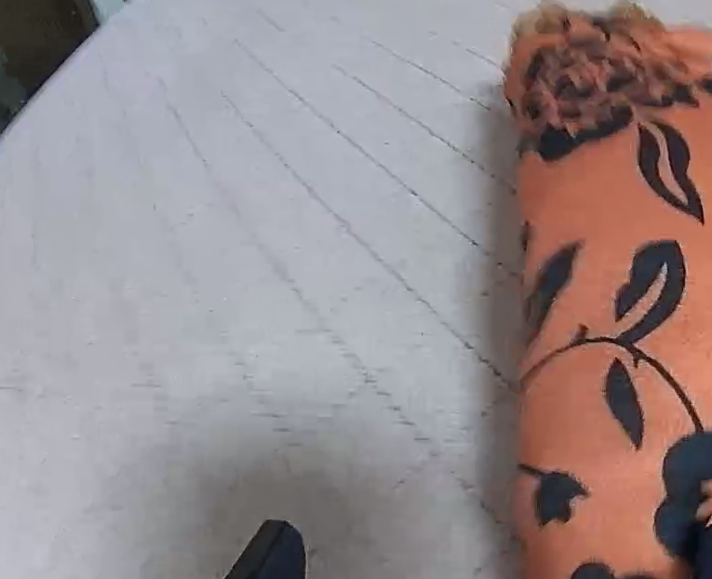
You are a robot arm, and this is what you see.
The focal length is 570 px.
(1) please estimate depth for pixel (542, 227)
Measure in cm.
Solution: 14.9
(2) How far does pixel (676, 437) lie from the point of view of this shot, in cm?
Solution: 10.2
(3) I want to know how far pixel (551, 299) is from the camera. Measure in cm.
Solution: 13.3
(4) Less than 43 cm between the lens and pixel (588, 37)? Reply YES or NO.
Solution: YES
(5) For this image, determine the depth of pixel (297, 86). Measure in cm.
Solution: 33.4
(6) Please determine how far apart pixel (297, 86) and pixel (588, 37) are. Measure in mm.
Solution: 187
